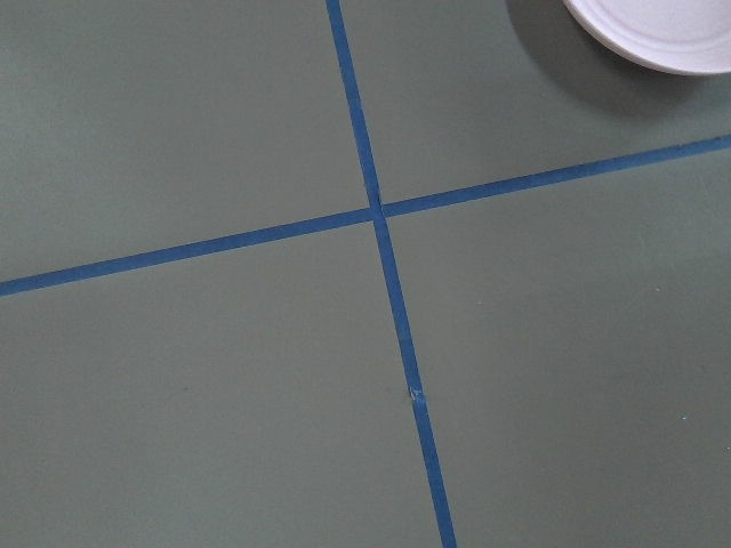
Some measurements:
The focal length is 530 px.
<question>How far away from the viewer does the spot at pixel <165, 290> sit? Answer in a sentence.</question>
<answer>The distance from the camera to the spot at pixel <165, 290> is 386 mm.</answer>
<question>The spot at pixel <474, 482> is how far from the camera? Answer in a sentence.</question>
<answer>The estimated depth of the spot at pixel <474, 482> from the camera is 381 mm.</answer>
<question>Tell me the distance from the viewpoint to the spot at pixel <465, 529>. Answer in a sentence.</question>
<answer>The spot at pixel <465, 529> is at a depth of 379 mm.</answer>
<question>Checking: how far is the spot at pixel <82, 518> from my camera right now? Answer in a sentence.</question>
<answer>The spot at pixel <82, 518> is at a depth of 373 mm.</answer>
<question>Is the spot at pixel <615, 49> nearer than 820 mm to the camera or not? Answer yes or no.</question>
<answer>yes</answer>
<question>does the spot at pixel <37, 376> sit further than 200 mm away from the lens
Answer yes or no.</question>
<answer>yes</answer>
